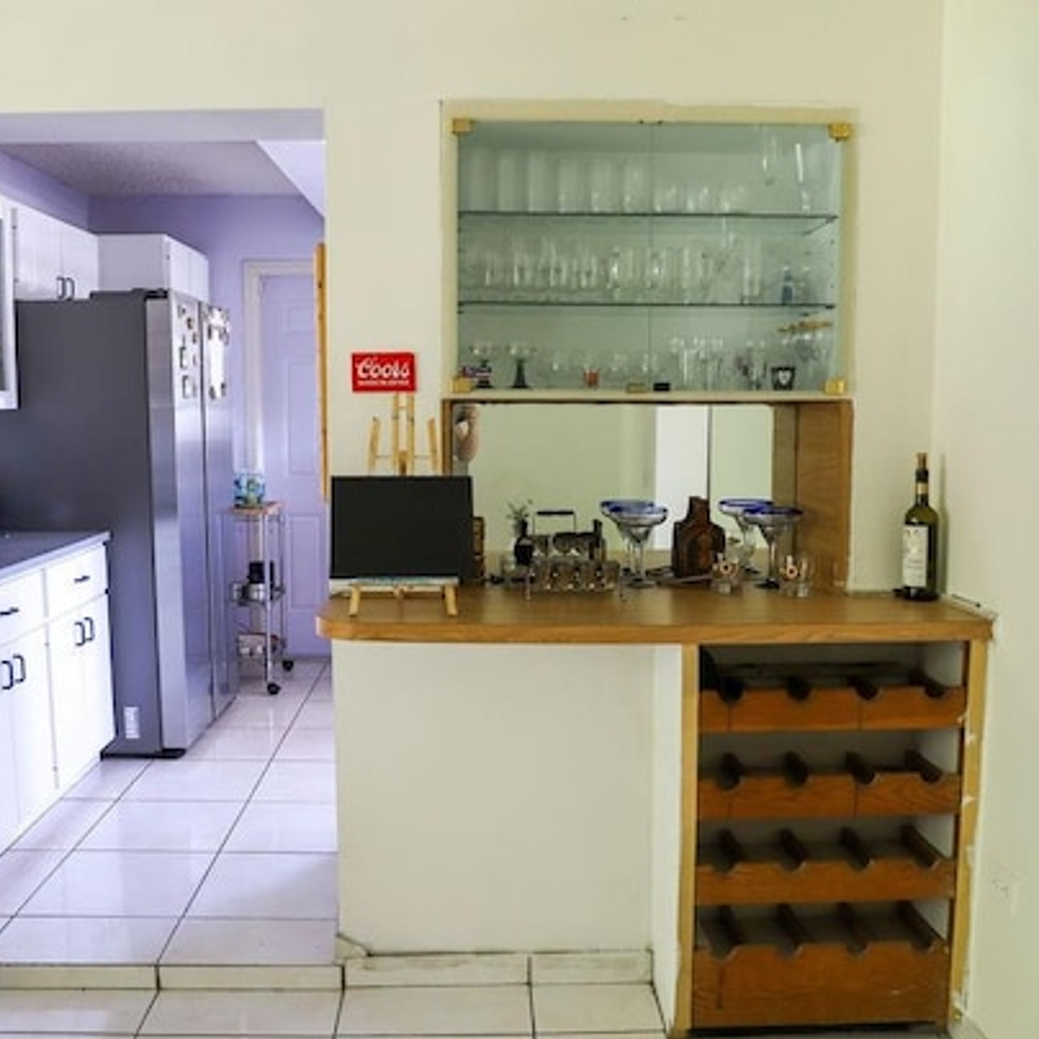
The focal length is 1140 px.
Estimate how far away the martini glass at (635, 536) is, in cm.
291.2
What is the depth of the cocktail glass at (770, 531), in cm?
289.1
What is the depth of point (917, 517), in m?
2.62
